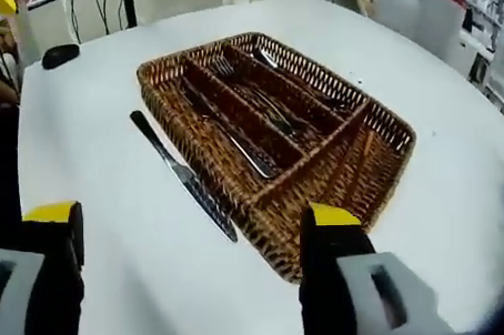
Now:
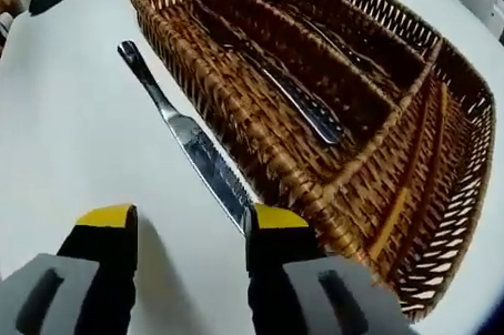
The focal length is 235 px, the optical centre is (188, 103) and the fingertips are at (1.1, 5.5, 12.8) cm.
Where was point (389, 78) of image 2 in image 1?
[319, 133]
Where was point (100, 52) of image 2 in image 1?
[111, 113]
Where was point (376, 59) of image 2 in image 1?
[311, 120]
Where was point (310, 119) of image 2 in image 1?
[255, 163]
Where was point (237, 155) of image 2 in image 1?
[208, 185]
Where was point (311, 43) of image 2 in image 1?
[256, 117]
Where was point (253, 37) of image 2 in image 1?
[222, 109]
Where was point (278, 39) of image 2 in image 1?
[238, 112]
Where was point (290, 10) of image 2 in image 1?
[251, 87]
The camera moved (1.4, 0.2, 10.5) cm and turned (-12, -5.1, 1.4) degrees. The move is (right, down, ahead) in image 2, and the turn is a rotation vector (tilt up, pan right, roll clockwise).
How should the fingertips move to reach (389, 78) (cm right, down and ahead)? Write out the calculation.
In image 1: (319, 133)
Lens distortion: too large to triangulate
Estimated depth ≈ 15.7 cm
Right of the camera ≈ 18.6 cm
Down from the camera ≈ -2.4 cm
From the fingertips = (right, down, depth) − fingertips = (18.6, -2.4, 15.7) − (1.1, 5.5, 12.8) = (17.5, -7.9, 2.9) cm
Between the fingers? no
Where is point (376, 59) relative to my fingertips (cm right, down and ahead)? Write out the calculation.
In image 1: (311, 120)
Lens distortion: too large to triangulate
Estimated depth ≈ 16.5 cm
Right of the camera ≈ 17.7 cm
Down from the camera ≈ -4.2 cm
From the fingertips = (right, down, depth) − fingertips = (17.7, -4.2, 16.5) − (1.1, 5.5, 12.8) = (16.6, -9.7, 3.7) cm
Between the fingers? no
